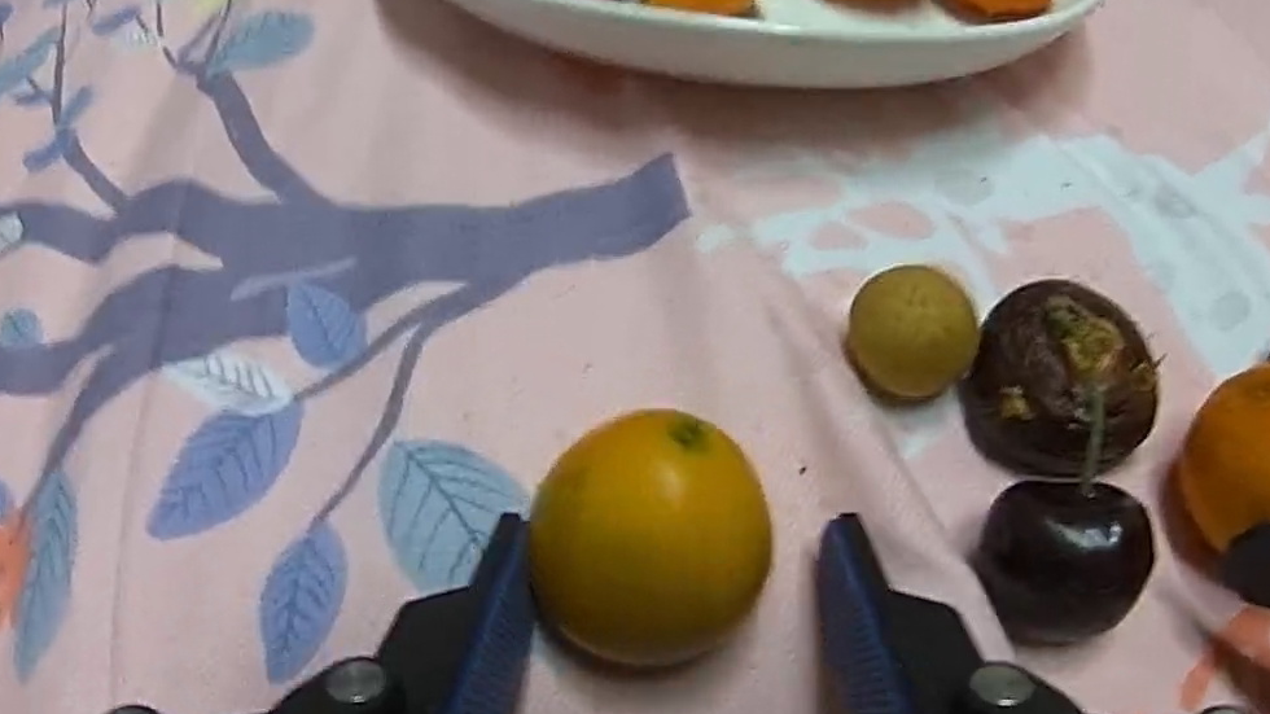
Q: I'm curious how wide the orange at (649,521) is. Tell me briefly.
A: Measured across, the orange at (649,521) comes to 3.4 cm.
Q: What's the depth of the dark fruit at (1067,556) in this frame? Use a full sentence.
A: As far as I can tell, the dark fruit at (1067,556) is 10.7 cm from the camera.
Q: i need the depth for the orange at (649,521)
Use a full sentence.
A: From the viewpoint of this photo, the orange at (649,521) is 10.2 cm away.
